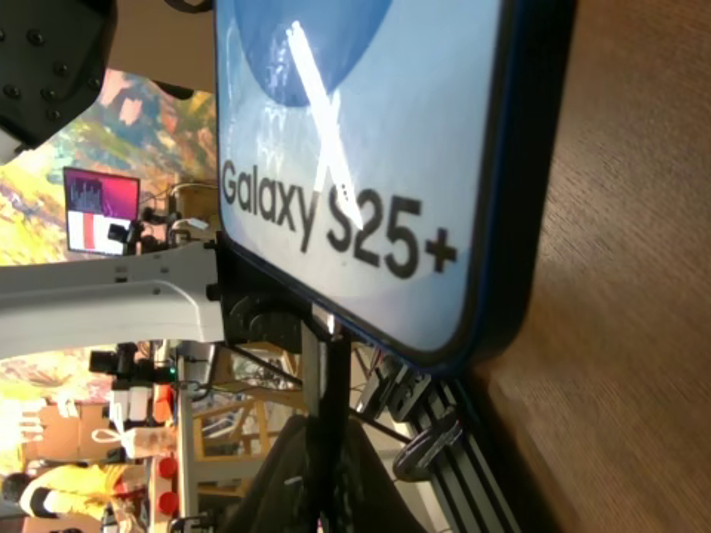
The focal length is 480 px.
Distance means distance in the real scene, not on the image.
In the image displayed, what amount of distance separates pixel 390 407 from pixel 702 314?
0.224m

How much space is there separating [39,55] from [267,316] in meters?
0.211

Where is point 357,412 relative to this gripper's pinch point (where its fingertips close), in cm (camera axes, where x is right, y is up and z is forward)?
(0.6, -8.4, 29.8)

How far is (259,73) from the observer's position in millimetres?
76

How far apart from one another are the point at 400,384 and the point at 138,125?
2.298 meters

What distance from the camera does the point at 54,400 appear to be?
307.6cm

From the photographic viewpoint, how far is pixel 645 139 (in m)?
0.251

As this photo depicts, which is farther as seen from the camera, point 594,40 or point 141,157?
point 141,157

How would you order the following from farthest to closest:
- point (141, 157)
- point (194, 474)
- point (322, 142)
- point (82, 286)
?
point (141, 157) > point (194, 474) > point (82, 286) > point (322, 142)

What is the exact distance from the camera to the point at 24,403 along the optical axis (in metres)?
3.035

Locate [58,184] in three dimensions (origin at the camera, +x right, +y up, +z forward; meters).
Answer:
(-1.452, 0.402, 2.264)

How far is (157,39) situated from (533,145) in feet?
2.678

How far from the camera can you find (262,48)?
0.245 feet

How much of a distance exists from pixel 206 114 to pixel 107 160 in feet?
1.744

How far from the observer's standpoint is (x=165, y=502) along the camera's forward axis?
1305 mm

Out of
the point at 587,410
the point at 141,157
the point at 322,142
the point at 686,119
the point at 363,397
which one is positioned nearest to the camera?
the point at 322,142

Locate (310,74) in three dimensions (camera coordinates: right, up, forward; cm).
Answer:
(-0.6, 2.5, 6.3)

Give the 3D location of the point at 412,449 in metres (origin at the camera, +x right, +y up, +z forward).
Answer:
(0.040, -0.129, 0.341)

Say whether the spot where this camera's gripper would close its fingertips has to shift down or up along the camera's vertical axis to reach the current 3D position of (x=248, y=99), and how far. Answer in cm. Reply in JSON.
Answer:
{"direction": "up", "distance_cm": 6.3}

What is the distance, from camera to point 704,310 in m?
0.220

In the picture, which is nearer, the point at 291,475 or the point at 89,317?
the point at 291,475

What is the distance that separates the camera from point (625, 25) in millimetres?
266

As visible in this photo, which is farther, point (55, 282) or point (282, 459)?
point (55, 282)

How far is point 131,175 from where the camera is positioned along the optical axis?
7.656ft

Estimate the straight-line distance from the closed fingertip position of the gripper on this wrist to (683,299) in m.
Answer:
0.206

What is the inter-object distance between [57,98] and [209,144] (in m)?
2.319

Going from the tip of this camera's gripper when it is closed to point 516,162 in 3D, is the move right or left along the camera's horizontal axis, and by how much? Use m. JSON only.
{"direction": "right", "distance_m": 0.018}
